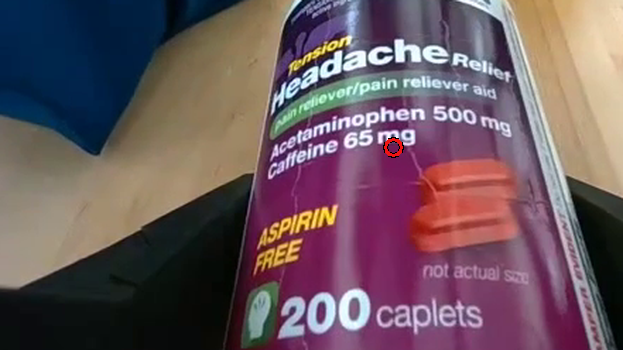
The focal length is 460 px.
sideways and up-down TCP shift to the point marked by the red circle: Left: 6 mm, up: 27 mm
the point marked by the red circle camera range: 68 mm
